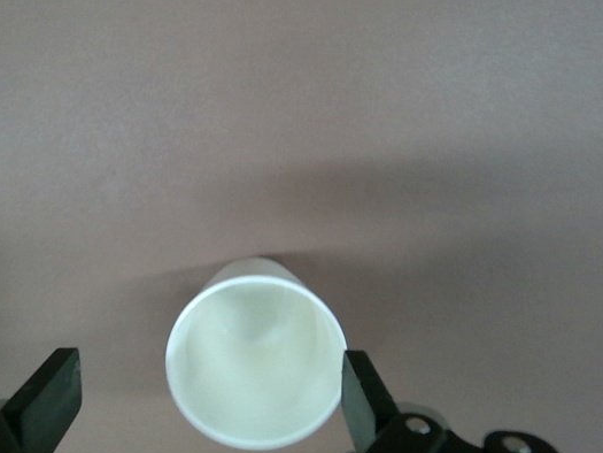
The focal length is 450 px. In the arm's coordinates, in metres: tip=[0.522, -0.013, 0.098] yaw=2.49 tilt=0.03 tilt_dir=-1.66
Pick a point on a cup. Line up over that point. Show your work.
Cup: at (257, 368)
Going straight down, the gripper lands at: (224, 299)
Gap right in the picture ≈ 0.018 m
Gap up in the picture ≈ -0.033 m
Picture right, in the arm's axes = (cos(yaw), sin(yaw)) = (cos(2.49), sin(2.49)) = (-0.795, 0.606)
Picture up, in the arm's axes = (-sin(yaw), cos(yaw)) = (-0.606, -0.795)
Move = gap right × picture right + gap up × picture up = 0.018 × (-0.795, 0.606) + (-0.033) × (-0.606, -0.795) = (0.006, 0.037) m
Target = tip + move = (0.522, -0.013) + (0.006, 0.037) = (0.528, 0.024) m
Length of the move = √(0.006² + 0.037²) = 0.037 m
Lined up before the move (within 0.02 m)? 0.037 ≥ 0.02, so no
